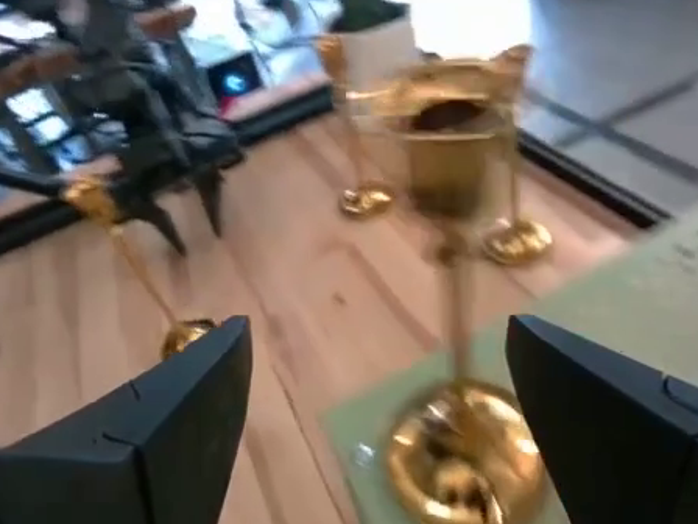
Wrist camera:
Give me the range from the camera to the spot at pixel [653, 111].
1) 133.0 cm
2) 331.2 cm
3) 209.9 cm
3) 209.9 cm
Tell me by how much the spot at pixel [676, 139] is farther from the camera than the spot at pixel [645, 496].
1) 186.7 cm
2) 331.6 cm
1) 186.7 cm
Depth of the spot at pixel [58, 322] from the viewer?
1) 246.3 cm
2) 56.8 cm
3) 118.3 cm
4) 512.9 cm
2) 56.8 cm
